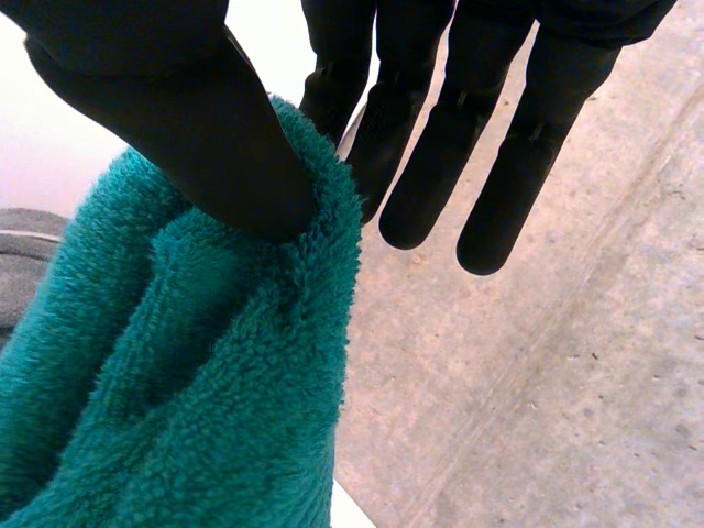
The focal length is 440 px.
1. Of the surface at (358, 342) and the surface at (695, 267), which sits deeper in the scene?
The surface at (358, 342)
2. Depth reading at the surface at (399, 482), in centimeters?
71.4 cm
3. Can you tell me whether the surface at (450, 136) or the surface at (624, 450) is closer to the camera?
The surface at (450, 136)
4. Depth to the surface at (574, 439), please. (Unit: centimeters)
60.4 cm
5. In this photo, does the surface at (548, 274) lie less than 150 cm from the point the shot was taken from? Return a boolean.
True
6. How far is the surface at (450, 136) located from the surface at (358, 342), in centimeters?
71.3 cm
